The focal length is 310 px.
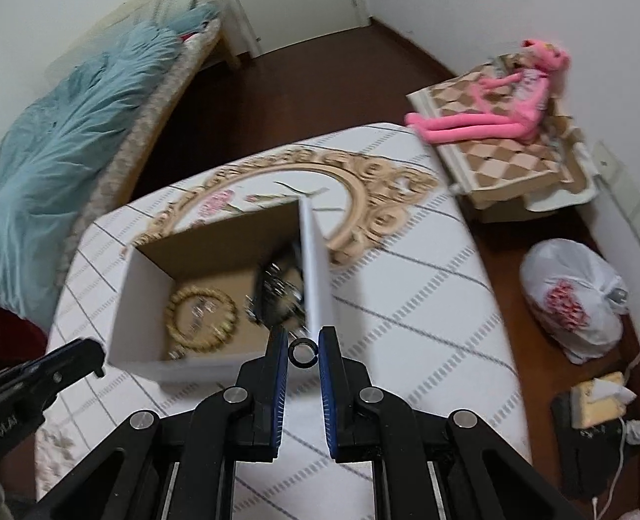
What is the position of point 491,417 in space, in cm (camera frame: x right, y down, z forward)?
(12.2, 11.0, 17.0)

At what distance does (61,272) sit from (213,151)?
1.010m

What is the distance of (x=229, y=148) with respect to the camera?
124.5cm

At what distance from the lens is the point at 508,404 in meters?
0.170

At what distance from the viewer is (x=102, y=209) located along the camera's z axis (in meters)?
0.517

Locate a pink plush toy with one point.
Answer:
(493, 113)

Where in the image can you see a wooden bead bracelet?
(200, 317)

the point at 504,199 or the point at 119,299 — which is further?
the point at 504,199

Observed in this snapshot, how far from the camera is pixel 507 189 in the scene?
20.74 inches

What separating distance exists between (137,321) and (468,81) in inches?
36.35

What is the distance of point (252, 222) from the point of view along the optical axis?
0.243 meters

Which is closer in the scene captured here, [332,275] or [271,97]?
[332,275]

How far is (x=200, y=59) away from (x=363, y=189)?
133.7 cm

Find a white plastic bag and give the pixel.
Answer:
(573,302)

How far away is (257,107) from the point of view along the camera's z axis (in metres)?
1.394

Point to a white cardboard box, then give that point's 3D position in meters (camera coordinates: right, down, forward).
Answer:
(316, 277), at (-0.002, 0.011, 0.194)

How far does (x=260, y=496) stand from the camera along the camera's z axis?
17.6cm

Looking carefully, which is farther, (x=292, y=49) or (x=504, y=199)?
(x=292, y=49)

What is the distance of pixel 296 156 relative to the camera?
0.366 m

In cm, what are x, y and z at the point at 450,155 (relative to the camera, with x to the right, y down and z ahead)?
(29.8, -23.5, 62.2)

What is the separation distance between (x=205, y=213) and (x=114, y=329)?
0.617 feet
